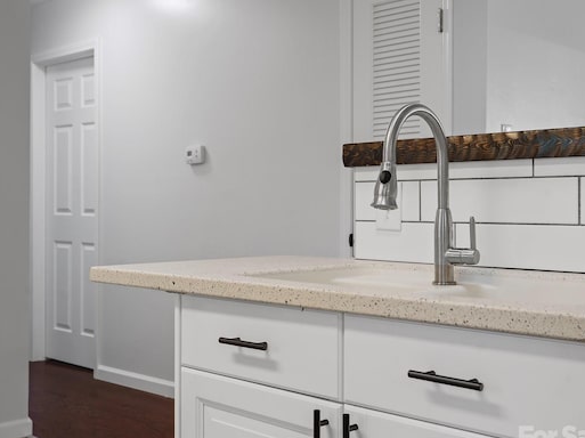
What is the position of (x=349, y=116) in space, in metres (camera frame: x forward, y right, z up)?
(3.39, 0.26, 0.47)

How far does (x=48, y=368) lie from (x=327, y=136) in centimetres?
281

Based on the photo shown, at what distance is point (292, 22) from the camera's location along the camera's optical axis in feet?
12.0

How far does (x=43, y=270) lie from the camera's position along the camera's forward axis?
213 inches

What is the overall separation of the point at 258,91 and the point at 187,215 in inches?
34.2

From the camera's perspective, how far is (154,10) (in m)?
4.45

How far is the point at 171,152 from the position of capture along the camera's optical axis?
14.3 feet

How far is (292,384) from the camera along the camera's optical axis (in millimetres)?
1294

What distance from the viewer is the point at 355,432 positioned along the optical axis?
119 cm

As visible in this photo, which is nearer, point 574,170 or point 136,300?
point 574,170

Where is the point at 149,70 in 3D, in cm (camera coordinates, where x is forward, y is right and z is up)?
(449, -87, 91)

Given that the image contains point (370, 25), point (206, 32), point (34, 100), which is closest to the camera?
point (370, 25)

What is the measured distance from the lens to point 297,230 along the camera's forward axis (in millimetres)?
3658

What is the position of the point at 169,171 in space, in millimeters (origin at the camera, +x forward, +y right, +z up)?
(4368, -731, 281)

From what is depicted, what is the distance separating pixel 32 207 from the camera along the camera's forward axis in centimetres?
538

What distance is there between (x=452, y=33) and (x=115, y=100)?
2490mm

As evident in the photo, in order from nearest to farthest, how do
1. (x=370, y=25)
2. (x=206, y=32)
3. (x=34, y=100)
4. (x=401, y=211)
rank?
(x=401, y=211), (x=370, y=25), (x=206, y=32), (x=34, y=100)

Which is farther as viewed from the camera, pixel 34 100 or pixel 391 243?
pixel 34 100

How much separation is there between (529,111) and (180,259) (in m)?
2.67

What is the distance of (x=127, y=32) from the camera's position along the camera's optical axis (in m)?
4.63

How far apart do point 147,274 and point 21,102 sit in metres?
2.16

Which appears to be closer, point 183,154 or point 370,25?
point 370,25

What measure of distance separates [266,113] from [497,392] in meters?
2.93
